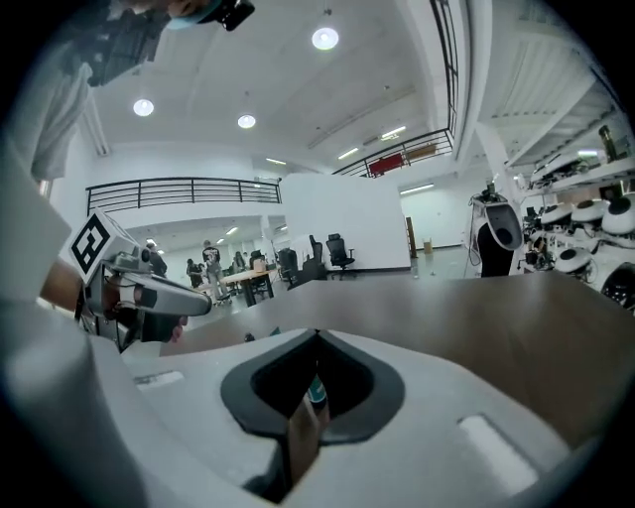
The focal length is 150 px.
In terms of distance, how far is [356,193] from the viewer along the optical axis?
3.58m

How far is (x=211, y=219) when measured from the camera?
3.83 m

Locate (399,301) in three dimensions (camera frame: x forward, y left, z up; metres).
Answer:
(0.420, -0.244, -0.133)

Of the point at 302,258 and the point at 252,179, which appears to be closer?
the point at 302,258

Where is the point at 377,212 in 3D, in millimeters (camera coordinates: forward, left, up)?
(3373, -1380, 1080)

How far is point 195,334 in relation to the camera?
39.2 centimetres

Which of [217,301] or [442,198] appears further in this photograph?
[442,198]

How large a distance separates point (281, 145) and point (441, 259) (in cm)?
759.7

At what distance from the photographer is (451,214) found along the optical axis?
3.97 m

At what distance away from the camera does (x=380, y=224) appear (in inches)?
133.36

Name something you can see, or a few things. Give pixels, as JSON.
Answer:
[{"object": "teal-labelled bottle", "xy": [316, 389]}]

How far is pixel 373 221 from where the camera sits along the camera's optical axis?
3.47 metres

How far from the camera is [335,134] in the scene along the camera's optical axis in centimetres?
582.8

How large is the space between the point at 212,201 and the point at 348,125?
6.27 m

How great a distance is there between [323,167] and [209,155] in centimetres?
582.7

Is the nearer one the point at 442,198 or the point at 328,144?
the point at 442,198

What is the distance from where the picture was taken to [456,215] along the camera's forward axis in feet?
12.69

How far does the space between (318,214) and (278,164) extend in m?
4.62
